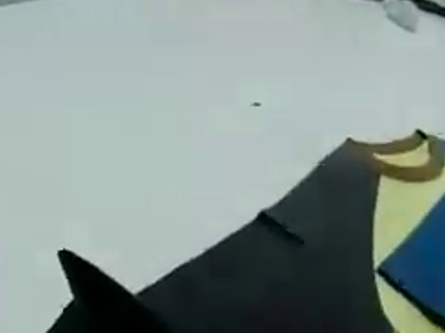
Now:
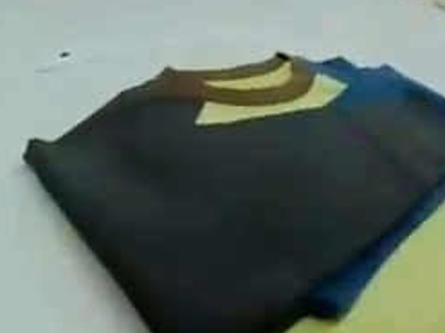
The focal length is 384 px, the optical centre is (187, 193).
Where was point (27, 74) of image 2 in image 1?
[228, 119]
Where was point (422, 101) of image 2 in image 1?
out of view
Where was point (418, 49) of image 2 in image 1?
out of view
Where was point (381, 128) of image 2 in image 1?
out of view
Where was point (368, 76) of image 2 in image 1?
out of view
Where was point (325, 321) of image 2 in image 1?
out of view
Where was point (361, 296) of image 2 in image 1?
out of view
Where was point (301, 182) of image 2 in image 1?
out of view
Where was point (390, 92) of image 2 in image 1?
out of view
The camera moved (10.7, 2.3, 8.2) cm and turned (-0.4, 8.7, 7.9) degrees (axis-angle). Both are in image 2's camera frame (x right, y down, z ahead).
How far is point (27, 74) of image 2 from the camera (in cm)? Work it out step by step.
Match in image 1: (228, 119)
Lens distortion: too large to triangulate
Estimated depth ≈ 29.2 cm
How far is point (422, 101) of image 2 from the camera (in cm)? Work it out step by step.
Match in image 1: out of view, so can't triangulate
Estimated depth ≈ 28.7 cm
